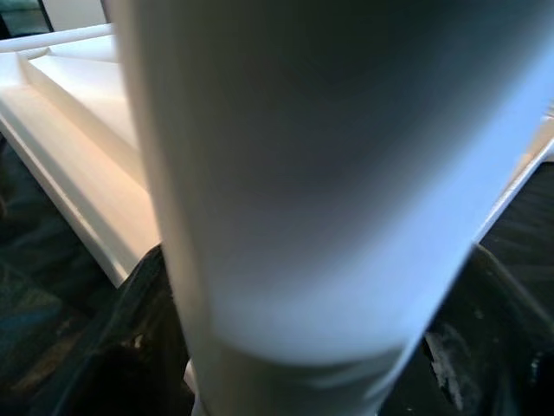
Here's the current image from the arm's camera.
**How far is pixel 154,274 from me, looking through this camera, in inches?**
approx. 2.6 inches

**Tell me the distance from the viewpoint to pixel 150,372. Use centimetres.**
approx. 6.1 centimetres

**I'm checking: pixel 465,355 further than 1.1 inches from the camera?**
yes

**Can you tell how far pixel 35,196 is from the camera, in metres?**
approx. 0.208 metres

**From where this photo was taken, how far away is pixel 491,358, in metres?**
approx. 0.062 metres

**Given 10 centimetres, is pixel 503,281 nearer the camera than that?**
yes

